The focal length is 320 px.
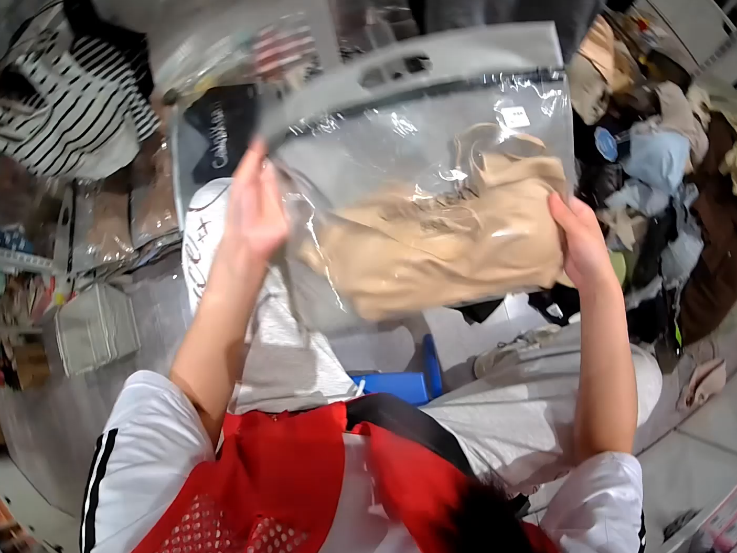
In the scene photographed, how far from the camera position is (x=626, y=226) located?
52.2 cm

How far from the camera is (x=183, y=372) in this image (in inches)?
11.54

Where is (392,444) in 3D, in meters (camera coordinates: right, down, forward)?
(0.020, 0.156, 0.271)

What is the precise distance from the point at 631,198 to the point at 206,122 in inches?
36.58

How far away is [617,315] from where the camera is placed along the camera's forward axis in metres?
0.264

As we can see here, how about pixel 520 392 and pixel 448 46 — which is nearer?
pixel 448 46

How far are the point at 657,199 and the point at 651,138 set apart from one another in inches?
5.72

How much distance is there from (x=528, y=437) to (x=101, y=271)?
99.7cm

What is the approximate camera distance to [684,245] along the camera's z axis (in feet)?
1.453

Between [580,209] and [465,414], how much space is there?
30.4 centimetres

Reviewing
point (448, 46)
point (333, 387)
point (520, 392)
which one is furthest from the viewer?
point (333, 387)

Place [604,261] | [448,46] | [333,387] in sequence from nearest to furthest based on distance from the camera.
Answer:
[448,46], [604,261], [333,387]

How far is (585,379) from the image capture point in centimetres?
28.9

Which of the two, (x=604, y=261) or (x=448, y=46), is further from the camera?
(x=604, y=261)

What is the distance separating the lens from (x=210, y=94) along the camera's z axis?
0.592 metres

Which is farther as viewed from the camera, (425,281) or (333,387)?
(333,387)

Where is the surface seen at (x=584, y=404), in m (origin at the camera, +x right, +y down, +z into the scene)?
(0.239, 0.146, 0.282)

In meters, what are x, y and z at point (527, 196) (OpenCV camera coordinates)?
(0.147, -0.074, 0.267)

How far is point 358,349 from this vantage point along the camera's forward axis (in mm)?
782

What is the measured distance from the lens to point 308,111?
11.38 inches

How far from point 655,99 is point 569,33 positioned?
1.013 feet

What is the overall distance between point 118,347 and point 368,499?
34.59 inches

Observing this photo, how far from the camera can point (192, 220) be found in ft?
1.187
